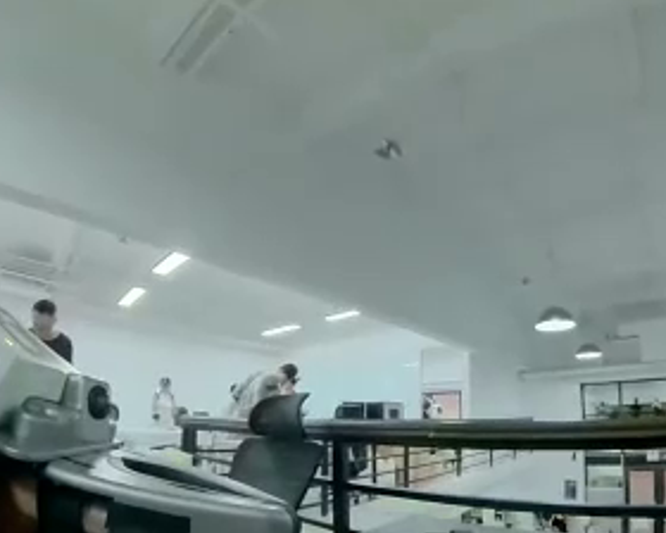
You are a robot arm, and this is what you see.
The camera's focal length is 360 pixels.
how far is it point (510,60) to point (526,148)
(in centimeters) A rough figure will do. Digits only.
93
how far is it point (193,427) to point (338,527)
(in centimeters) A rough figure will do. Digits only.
138
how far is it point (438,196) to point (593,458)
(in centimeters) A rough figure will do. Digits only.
581
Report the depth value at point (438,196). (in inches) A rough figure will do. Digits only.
151
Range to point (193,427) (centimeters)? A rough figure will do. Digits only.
219
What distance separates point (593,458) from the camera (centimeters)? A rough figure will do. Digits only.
491
